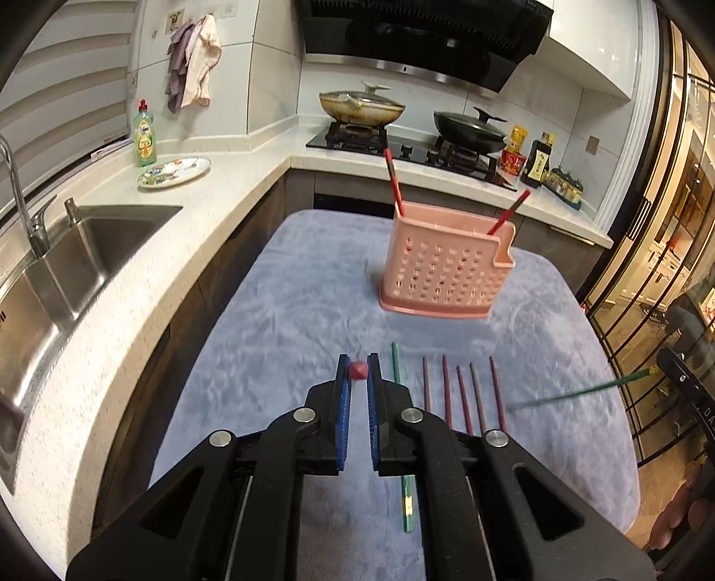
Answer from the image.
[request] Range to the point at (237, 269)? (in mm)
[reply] 541
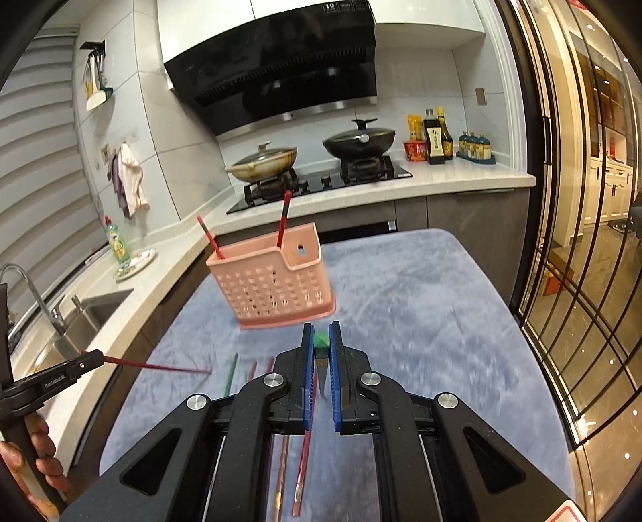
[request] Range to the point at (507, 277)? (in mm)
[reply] 969
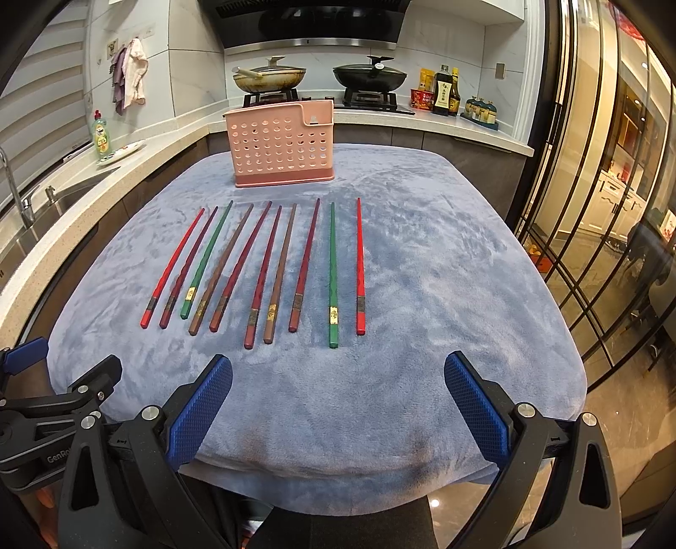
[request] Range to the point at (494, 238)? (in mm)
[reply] 326
